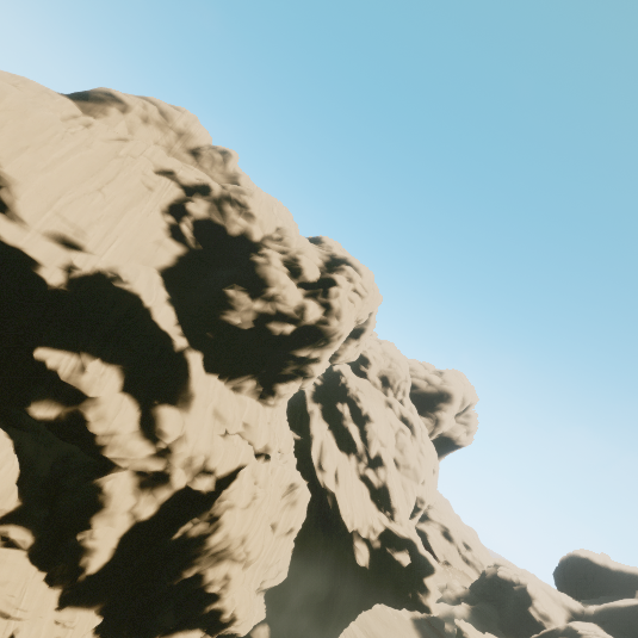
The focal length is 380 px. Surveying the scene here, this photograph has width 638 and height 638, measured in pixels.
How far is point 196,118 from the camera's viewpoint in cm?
4009

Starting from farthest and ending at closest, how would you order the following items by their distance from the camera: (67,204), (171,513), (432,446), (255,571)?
(432,446) > (255,571) > (67,204) > (171,513)

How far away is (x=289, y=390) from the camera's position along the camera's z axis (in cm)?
3283

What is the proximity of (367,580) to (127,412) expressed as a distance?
111ft

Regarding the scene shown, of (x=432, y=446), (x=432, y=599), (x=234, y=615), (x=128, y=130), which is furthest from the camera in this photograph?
(x=432, y=446)

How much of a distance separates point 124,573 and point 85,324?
16007 millimetres

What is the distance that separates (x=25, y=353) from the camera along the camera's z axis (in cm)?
2427

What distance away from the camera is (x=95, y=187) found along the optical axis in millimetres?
28790

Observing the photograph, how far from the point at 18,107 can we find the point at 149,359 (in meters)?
18.4

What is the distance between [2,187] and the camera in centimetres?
2386

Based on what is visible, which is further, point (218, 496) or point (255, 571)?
point (255, 571)

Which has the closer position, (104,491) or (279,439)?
(104,491)

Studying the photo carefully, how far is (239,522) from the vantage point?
984 inches

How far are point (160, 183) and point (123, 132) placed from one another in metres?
6.46

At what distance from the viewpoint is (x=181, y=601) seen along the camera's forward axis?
2663 cm

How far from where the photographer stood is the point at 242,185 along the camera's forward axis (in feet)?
133

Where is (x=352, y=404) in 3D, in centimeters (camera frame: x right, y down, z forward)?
(480, 1234, 5383)

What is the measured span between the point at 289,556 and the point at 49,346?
94.3 ft

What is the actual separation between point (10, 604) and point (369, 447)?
38157 millimetres

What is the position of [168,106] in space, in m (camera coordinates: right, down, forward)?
(-14.57, -20.53, 38.15)

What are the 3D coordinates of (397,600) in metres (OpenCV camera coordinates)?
(8.62, 30.79, 40.32)

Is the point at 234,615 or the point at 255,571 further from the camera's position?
the point at 255,571

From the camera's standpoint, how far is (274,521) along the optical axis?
112ft
